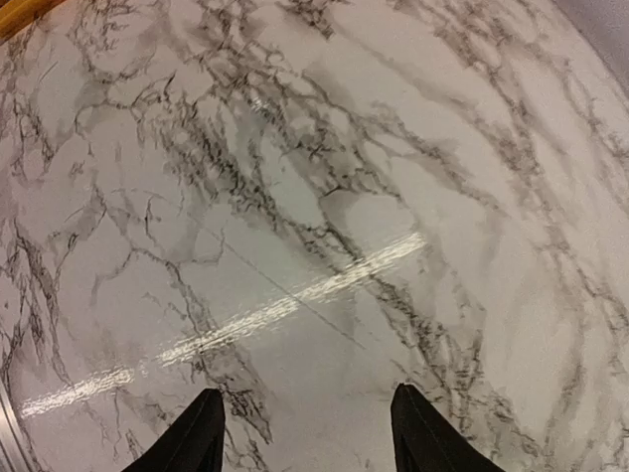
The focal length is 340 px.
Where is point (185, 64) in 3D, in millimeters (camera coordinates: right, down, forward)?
(-109, -146, 252)

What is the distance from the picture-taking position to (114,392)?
0.194 meters

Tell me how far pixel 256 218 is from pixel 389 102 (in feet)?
0.433

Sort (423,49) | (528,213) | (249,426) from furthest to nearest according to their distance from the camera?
(423,49), (528,213), (249,426)

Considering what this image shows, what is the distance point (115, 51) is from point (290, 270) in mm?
270

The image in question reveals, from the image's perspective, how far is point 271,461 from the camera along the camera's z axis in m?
0.187

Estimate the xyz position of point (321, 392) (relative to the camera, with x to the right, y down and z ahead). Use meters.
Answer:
(0.005, 0.097, 0.199)

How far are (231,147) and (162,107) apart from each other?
73 mm

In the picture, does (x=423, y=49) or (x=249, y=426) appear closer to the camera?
(x=249, y=426)

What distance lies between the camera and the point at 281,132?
0.237 m

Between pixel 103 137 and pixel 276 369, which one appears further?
pixel 103 137

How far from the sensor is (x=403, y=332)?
0.681ft

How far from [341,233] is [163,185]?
13.0 centimetres

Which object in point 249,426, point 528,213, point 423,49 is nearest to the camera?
point 249,426

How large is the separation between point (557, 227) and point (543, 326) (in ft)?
0.259

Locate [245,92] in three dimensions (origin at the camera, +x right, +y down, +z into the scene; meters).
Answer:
(-0.052, -0.110, 0.245)

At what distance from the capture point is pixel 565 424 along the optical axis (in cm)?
19.0

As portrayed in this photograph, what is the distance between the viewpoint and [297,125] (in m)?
0.238

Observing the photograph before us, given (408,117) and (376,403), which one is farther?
(408,117)

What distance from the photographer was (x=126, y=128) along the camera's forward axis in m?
0.238

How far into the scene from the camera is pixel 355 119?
0.240 meters

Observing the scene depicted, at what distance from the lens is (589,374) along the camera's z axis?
19.8cm

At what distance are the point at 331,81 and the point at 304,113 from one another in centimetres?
3.7
